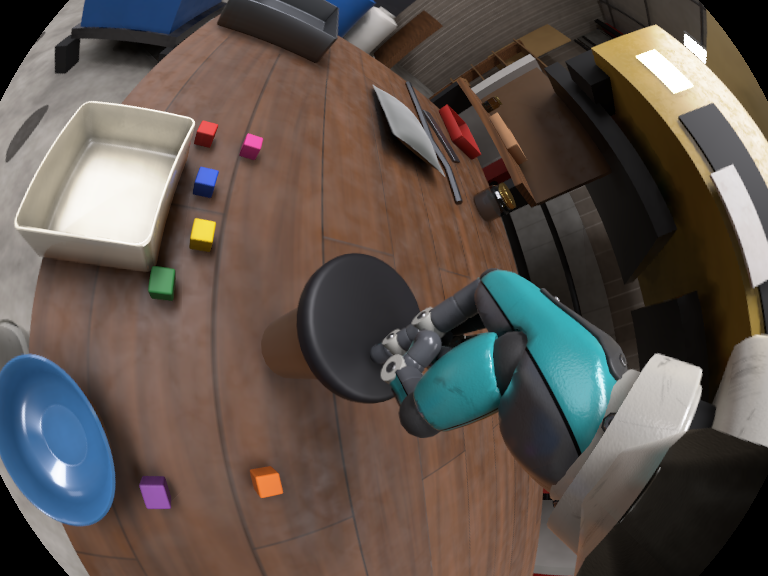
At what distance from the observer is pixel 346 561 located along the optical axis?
0.568ft

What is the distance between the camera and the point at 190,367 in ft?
0.54

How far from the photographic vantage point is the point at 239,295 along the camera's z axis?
0.21m

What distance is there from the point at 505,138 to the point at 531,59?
4.478 ft

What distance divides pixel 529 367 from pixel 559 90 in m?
2.14

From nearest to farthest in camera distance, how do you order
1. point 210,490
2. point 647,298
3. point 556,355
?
point 556,355, point 210,490, point 647,298

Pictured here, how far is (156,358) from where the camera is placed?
0.14 m

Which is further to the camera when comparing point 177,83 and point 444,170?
point 444,170

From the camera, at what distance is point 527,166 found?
58.51 inches

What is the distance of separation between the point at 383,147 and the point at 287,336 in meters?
0.45

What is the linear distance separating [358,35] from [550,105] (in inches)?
103.58

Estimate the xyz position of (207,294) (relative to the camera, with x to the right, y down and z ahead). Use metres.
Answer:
(-0.157, 0.006, 0.191)

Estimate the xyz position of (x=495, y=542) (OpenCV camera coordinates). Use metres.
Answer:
(0.268, 0.611, 0.356)

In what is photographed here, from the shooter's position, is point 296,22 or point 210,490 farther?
point 296,22

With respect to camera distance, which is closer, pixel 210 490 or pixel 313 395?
pixel 210 490

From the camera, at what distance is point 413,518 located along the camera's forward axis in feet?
0.83

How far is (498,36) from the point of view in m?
2.94

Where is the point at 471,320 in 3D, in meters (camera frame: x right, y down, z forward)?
(0.035, 0.013, 0.099)

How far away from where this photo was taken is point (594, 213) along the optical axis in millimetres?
2860

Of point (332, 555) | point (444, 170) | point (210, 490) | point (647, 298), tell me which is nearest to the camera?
point (210, 490)

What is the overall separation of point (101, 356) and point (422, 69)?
6.00 meters

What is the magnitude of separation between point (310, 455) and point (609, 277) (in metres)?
4.12

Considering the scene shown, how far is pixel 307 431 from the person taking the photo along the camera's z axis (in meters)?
0.22
